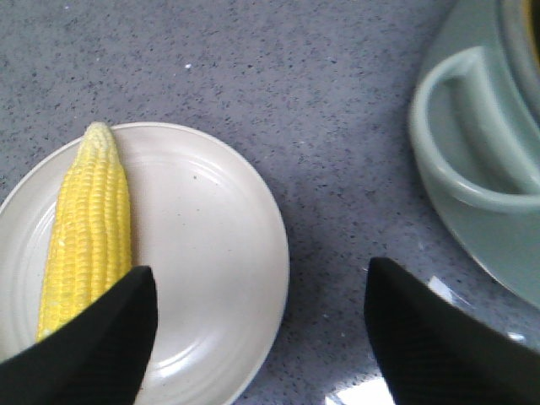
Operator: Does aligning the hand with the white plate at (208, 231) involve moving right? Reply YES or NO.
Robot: NO
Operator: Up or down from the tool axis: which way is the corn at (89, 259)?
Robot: down
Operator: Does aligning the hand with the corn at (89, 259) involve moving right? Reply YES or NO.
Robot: NO
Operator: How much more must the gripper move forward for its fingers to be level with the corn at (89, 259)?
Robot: ~10.6 centimetres
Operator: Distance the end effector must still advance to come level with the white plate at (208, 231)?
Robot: ~14.8 centimetres
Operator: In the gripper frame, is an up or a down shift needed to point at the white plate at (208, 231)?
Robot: down
